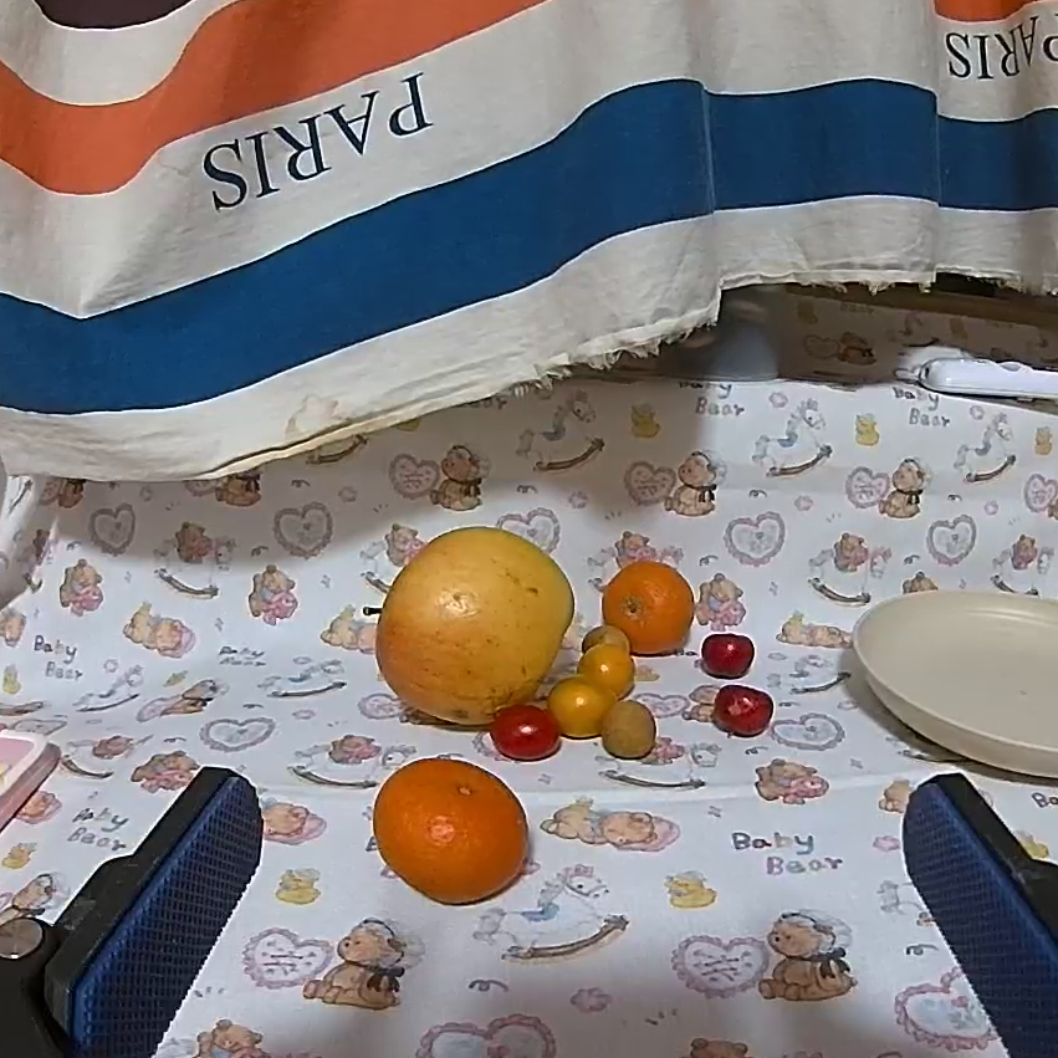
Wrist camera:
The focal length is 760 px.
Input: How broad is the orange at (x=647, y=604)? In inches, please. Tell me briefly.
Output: About 1.9 in across.
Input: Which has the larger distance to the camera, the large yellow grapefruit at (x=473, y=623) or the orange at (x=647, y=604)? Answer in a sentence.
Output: That's the orange.
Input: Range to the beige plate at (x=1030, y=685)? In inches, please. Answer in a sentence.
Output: It's roughly 13.7 in from the lens.
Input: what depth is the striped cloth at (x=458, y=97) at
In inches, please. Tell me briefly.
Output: 12.7 in from the camera.
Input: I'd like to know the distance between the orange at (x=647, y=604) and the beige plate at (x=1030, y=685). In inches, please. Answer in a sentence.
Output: That's roughly 8.4 in.
